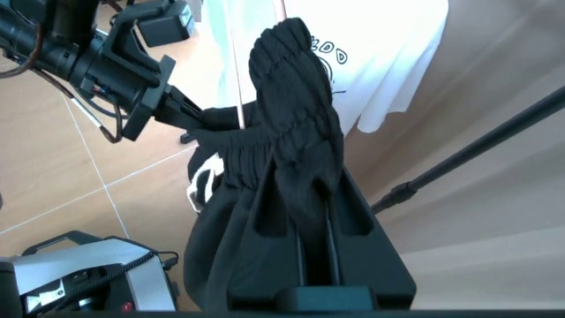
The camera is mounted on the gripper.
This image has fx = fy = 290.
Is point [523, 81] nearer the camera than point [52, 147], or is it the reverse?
point [523, 81]
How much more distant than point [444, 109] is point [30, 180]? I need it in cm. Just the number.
48.8
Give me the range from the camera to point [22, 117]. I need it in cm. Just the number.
130.7
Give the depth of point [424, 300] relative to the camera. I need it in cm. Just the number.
99.3
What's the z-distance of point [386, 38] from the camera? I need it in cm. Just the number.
59.2
